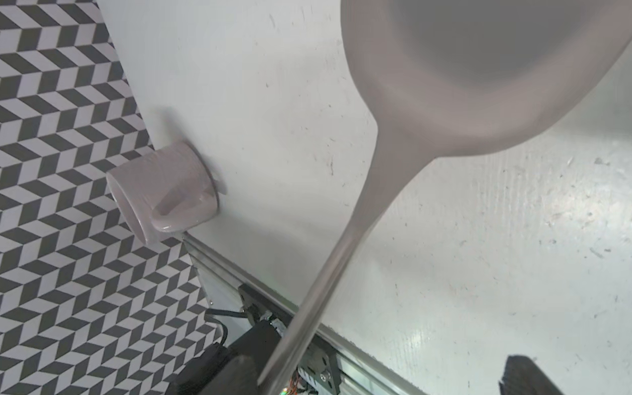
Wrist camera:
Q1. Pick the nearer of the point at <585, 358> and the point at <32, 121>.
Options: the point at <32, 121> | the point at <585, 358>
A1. the point at <585, 358>

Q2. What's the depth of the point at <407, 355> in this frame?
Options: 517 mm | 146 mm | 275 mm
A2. 275 mm

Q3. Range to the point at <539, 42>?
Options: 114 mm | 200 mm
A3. 114 mm

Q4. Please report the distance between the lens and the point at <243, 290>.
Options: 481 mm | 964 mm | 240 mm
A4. 481 mm

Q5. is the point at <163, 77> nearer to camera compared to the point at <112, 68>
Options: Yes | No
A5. Yes

